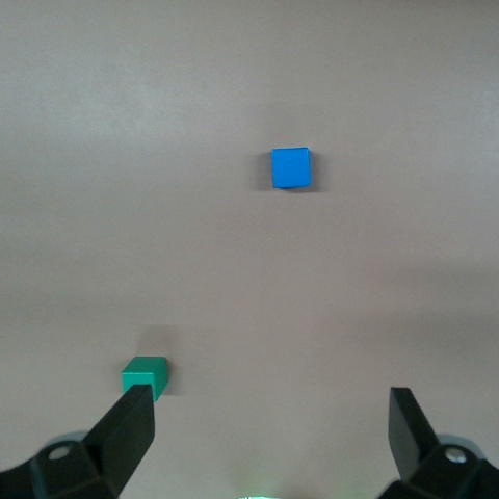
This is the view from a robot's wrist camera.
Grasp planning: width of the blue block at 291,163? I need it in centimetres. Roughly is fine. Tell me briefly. Probably around 5cm.
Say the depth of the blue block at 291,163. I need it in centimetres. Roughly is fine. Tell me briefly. About 52cm from the camera.
